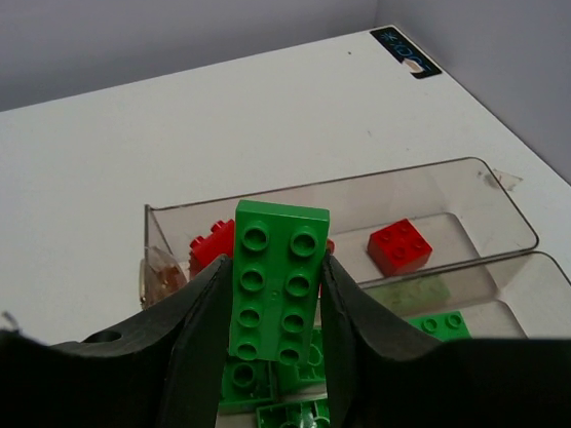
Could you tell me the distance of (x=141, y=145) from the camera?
37.7 centimetres

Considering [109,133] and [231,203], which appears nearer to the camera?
[231,203]

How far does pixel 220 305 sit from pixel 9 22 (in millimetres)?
418

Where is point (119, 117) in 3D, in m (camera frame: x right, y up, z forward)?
(-0.165, 0.096, 0.403)

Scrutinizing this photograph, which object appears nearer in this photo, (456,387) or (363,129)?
(456,387)

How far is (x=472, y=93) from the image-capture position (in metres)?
0.41

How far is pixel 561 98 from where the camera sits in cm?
32.2

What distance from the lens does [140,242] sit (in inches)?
12.19

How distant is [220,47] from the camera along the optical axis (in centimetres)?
48.1

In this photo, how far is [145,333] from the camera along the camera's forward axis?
7.9cm

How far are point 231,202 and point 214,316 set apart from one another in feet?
0.50

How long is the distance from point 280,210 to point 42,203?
0.927ft

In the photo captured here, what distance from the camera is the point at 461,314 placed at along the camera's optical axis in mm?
254

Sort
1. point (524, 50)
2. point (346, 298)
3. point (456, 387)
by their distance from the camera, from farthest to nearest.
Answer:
1. point (524, 50)
2. point (346, 298)
3. point (456, 387)

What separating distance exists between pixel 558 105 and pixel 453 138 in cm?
8.6

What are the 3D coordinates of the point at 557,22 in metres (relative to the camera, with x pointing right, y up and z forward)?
(0.211, 0.149, 0.307)

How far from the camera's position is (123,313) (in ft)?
0.90

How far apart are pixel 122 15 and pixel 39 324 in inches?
12.44

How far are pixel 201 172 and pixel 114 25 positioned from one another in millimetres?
203

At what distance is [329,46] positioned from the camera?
1.557 feet

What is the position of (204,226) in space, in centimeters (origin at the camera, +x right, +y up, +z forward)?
(-5.3, -0.8, 26.8)

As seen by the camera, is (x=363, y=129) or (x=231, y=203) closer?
(x=231, y=203)

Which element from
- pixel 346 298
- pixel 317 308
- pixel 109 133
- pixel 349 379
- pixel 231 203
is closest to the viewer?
pixel 349 379
